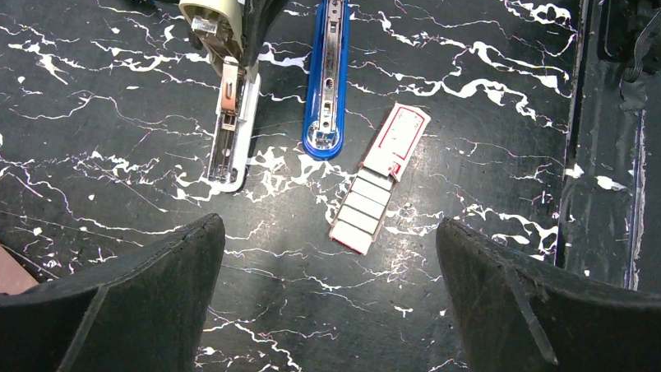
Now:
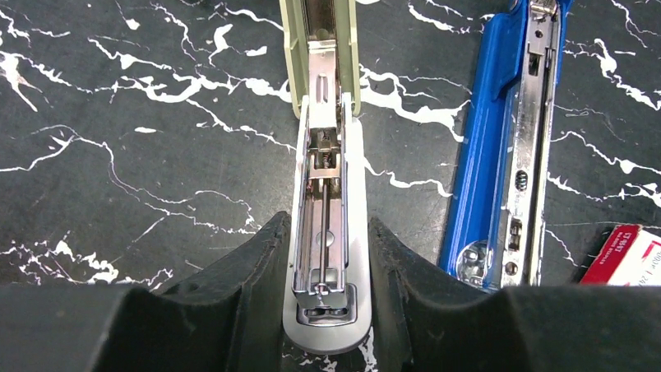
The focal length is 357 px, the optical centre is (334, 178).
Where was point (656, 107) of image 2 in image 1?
[413, 44]
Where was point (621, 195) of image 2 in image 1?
[397, 91]
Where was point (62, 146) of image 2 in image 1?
[86, 101]
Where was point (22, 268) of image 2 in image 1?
[75, 167]
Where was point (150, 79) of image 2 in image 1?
[130, 60]
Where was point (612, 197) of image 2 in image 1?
[392, 93]
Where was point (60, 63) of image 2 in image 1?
[76, 56]
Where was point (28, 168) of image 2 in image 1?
[68, 115]
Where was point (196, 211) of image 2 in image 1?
[167, 126]
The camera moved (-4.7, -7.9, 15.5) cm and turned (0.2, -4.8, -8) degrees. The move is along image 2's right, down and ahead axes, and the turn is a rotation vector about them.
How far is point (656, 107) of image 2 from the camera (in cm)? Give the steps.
Same point in image 1: (413, 44)
Lens distortion: small
Corrected for the turn = (413, 44) rotated by (-0.2, 4.8, 8) degrees = (463, 57)
Disparity in x = 463 - 656 = -193 px
Pixels from centre = 463 - 334 = 129 px
Depth = (focal length * move right - pixels from centre * move ahead) / disparity = (357 * (-4.7) - 129 * 15.5) / (-193) = (-1677.9 - 1999.5) / (-193) = -3677.4 / (-193) = 19.1 cm
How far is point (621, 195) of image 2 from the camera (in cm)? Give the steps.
Same point in image 1: (397, 91)
Lens distortion: small
Corrected for the turn = (397, 91) rotated by (-0.2, 4.8, 8) degrees = (440, 102)
Disparity in x = 440 - 621 = -181 px
Pixels from centre = 440 - 334 = 106 px
Depth = (focal length * move right - pixels from centre * move ahead) / disparity = (357 * (-4.7) - 106 * 15.5) / (-181) = (-1677.9 - 1643) / (-181) = -3320.9 / (-181) = 18.3 cm
